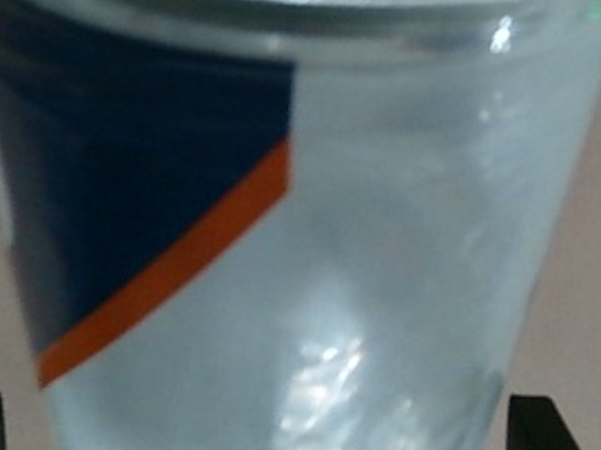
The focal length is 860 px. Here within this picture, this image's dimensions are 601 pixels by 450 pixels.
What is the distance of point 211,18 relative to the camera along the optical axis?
8.4cm

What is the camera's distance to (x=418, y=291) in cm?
11.3

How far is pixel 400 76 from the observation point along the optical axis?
0.094 metres

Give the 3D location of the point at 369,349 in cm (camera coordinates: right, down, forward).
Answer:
(0.9, 1.6, 11.2)

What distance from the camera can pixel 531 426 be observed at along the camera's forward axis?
14.1cm

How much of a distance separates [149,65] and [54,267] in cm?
3.4

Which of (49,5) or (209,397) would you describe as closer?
(49,5)

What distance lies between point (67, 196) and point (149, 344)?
0.021 meters

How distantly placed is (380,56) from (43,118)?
0.038 m

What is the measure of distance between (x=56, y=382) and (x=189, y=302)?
29 millimetres

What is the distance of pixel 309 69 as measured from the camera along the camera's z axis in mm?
88

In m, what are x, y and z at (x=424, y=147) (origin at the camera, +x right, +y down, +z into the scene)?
(0.015, -0.009, 0.102)

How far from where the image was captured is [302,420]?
0.113 meters

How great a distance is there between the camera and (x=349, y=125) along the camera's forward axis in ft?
0.308

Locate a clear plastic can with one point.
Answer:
(284, 202)

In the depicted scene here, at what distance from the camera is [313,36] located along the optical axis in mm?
87

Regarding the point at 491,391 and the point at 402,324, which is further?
the point at 491,391
